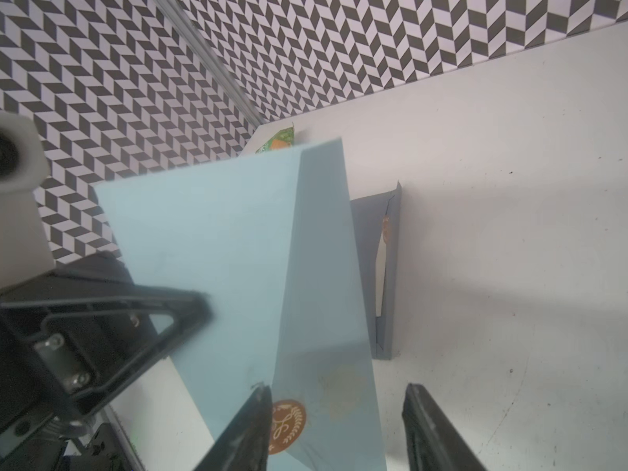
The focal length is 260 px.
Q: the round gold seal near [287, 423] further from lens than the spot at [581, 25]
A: No
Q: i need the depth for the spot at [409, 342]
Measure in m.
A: About 0.251 meters from the camera.
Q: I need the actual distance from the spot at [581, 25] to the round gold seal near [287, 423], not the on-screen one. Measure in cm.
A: I get 54.7 centimeters.
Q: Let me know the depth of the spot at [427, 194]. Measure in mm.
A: The depth is 335 millimeters.
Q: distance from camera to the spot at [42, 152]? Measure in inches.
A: Its depth is about 5.6 inches.
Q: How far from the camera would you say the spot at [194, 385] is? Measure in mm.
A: Estimated at 149 millimeters.
